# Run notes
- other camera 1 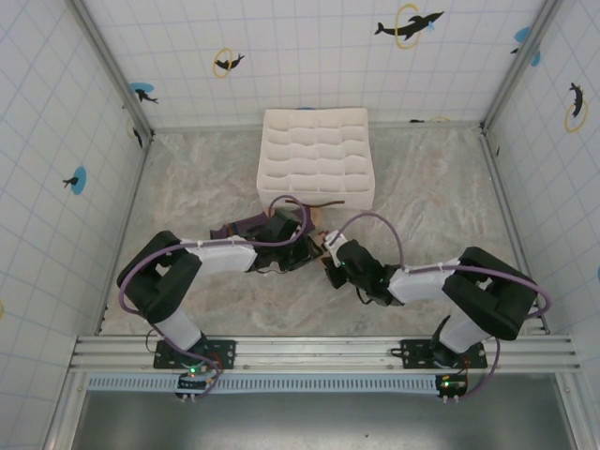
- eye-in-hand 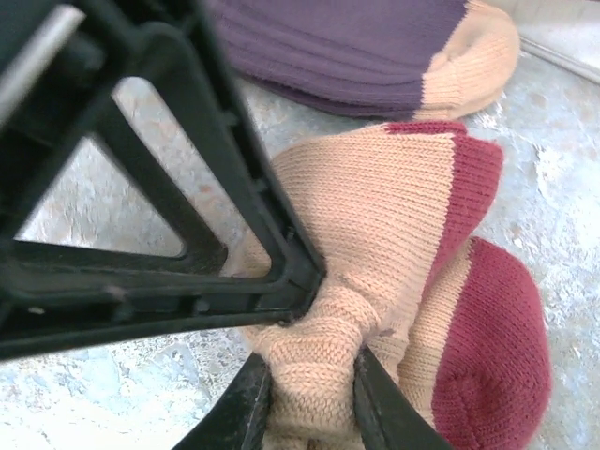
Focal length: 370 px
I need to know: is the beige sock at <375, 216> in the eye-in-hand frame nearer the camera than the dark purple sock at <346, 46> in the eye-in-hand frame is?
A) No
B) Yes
B) Yes

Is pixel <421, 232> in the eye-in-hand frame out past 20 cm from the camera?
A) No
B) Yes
A) No

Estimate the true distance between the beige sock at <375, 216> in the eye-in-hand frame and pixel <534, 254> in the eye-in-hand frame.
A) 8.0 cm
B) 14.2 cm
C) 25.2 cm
A) 8.0 cm

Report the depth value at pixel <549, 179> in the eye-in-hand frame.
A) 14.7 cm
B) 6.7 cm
A) 14.7 cm

